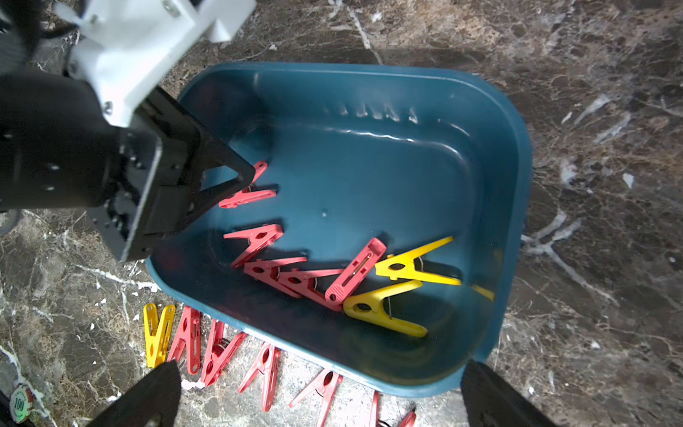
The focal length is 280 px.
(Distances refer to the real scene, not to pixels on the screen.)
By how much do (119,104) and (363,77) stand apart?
130mm

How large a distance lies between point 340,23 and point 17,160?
24.5cm

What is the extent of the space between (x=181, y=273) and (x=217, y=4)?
0.577 ft

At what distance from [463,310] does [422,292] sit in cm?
2.9

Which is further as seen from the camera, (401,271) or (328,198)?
(328,198)

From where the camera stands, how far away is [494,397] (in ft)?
0.267

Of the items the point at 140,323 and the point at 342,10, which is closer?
the point at 342,10

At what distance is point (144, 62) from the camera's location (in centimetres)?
11.9

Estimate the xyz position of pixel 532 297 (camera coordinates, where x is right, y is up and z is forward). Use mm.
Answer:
(123, -51, 196)

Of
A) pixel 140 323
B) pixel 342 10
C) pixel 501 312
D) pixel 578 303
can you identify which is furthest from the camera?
pixel 140 323

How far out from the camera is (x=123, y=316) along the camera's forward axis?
0.944 feet

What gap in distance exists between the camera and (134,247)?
0.137 meters

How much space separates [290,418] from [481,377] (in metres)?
0.197

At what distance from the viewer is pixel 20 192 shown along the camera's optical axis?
101 mm

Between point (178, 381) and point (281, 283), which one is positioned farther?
point (281, 283)

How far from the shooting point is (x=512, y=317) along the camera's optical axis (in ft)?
0.650

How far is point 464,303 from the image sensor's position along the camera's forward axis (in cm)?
19.3

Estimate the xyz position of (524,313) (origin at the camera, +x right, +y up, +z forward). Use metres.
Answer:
(0.119, -0.061, 0.197)

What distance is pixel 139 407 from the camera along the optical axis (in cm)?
7.0

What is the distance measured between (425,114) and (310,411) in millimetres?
227

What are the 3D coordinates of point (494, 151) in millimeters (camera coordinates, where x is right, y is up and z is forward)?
(92, 35, 180)

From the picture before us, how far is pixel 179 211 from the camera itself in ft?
0.493

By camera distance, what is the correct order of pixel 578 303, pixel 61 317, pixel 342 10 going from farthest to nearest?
pixel 61 317
pixel 342 10
pixel 578 303
